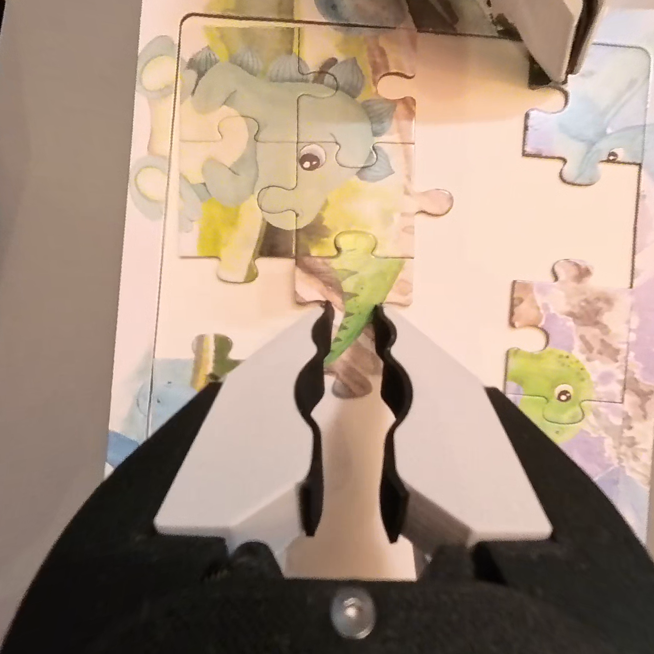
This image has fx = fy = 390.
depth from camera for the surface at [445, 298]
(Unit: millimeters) About 153 millimeters
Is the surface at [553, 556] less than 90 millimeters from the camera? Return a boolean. True
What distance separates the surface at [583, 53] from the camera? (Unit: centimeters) About 14.1 centimeters
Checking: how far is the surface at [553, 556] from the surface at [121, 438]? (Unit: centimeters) About 15.7 centimeters
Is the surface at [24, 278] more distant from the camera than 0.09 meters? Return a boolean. True
